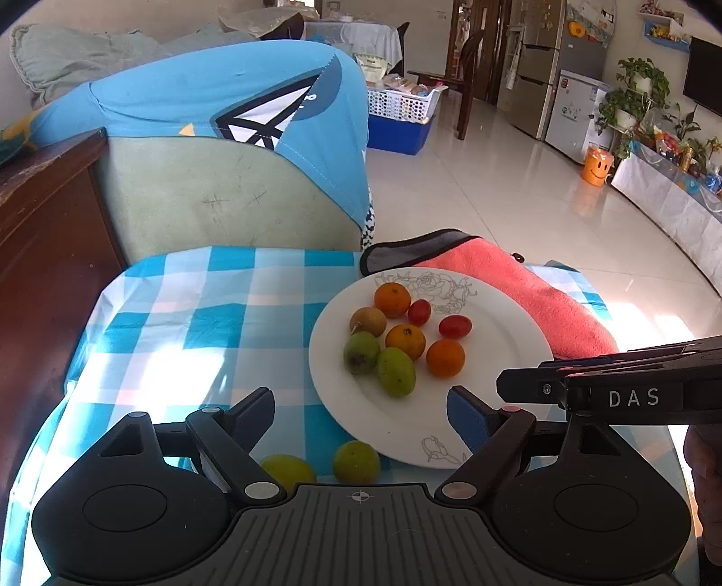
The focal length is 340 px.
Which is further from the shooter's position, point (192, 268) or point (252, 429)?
point (192, 268)

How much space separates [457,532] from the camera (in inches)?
1.82

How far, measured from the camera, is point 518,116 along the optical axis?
8.597ft

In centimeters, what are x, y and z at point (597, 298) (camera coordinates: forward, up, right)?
(36.5, 1.7, 30.9)

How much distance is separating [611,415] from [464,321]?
0.182 meters

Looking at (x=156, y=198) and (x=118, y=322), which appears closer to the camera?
(x=118, y=322)

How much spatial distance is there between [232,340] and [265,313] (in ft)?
0.142

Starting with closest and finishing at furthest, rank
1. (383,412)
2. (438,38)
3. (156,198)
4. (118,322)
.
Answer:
1. (383,412)
2. (118,322)
3. (156,198)
4. (438,38)

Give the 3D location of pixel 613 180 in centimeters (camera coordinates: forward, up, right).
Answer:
(174.3, 91.5, 175.2)

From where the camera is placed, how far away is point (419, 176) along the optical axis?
140.3cm

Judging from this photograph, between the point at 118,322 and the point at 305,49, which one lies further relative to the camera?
the point at 118,322

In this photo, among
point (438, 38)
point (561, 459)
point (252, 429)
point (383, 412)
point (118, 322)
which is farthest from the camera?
point (438, 38)

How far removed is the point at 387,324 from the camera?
11.40 inches

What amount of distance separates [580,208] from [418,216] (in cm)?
100.5

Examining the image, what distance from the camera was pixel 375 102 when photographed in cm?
145.8

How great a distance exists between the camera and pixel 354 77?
271 millimetres

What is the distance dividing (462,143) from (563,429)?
87.19 inches

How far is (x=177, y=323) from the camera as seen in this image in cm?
29.1

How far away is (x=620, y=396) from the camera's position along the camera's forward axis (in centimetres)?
9.5

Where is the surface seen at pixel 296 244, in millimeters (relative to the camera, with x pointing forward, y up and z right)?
(382, 78, -76)

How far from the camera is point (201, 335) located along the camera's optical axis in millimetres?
281

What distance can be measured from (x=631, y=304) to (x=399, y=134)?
132.0 cm

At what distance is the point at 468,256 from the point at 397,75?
145.7 centimetres
